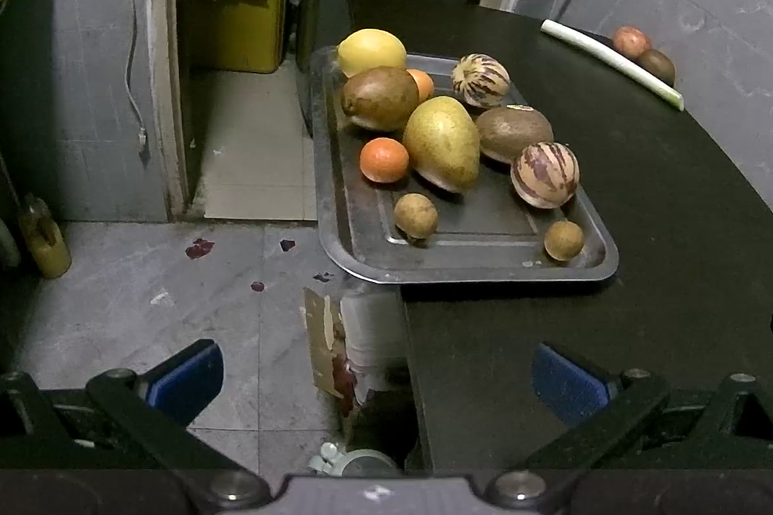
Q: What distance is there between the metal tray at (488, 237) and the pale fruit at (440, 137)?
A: 7.7 centimetres
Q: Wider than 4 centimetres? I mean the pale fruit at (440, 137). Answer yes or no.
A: Yes
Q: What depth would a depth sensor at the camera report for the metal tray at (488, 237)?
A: 33.6 centimetres
